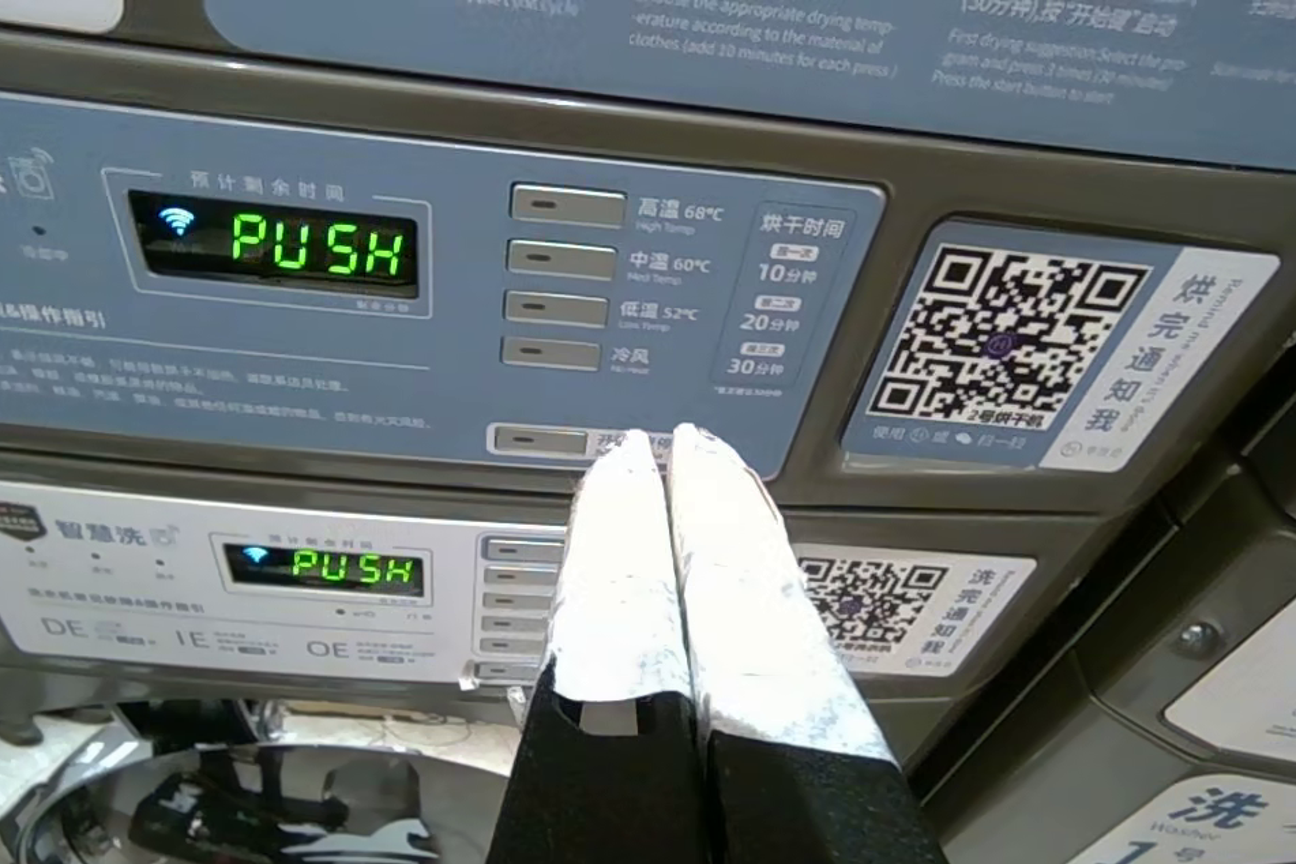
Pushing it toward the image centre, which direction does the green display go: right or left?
Right.
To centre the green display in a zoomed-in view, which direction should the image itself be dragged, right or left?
Right.
